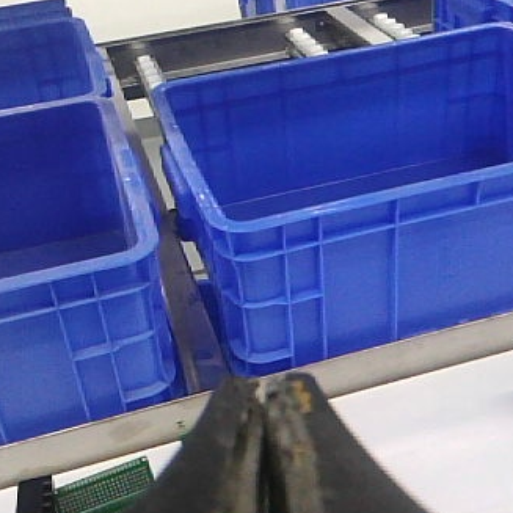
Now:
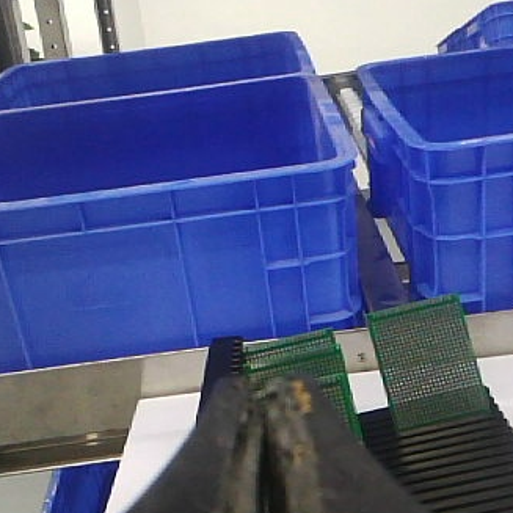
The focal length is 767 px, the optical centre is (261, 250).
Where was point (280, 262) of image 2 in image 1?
[87, 351]
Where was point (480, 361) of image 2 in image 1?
hidden
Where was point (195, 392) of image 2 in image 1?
[11, 487]
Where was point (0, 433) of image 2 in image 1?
out of view
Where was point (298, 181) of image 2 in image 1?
[99, 276]
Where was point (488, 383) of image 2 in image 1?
hidden
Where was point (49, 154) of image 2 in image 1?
out of view
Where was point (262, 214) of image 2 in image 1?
[63, 311]
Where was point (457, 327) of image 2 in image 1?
hidden
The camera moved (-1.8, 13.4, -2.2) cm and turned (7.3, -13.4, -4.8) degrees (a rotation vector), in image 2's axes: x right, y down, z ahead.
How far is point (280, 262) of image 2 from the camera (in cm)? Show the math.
Match in image 1: (87, 351)
Lens distortion: small
Without the rotation = (87, 351) rotated by (-7.3, 13.4, 4.8) degrees = (255, 441)
Shift in y = 441 − 262 = 179 px
Pixels from centre = 441 − 250 = 191 px
Depth = (focal length × move down − pixels from centre × move ahead) / shift = (767 × 13.4 − 191 × (-2.2)) / 179 = (10277.8 − (-420.2)) / 179 = 10698 / 179 = 59.8 cm
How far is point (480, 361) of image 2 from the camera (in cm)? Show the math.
Match in image 1: hidden, so can't triangulate
Depth by eye ≈ 61.9 cm
